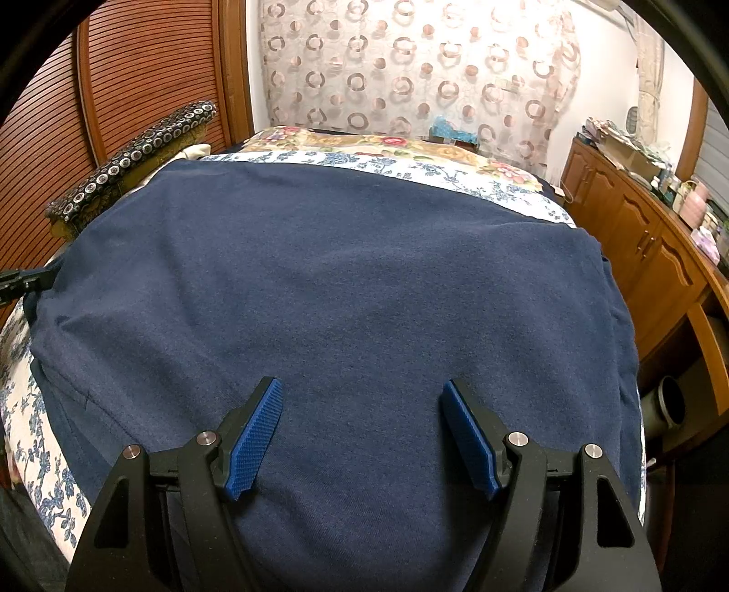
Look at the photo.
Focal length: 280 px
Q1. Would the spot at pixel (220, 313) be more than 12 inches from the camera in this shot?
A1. Nope

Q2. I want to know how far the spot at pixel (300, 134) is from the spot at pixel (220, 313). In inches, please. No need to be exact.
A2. The Euclidean distance from the spot at pixel (300, 134) to the spot at pixel (220, 313) measures 54 inches.

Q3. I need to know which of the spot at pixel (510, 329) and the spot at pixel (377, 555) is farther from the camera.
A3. Of the spot at pixel (510, 329) and the spot at pixel (377, 555), the one with the larger depth is the spot at pixel (510, 329).

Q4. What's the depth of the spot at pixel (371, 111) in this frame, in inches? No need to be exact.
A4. The distance from the camera to the spot at pixel (371, 111) is 62 inches.

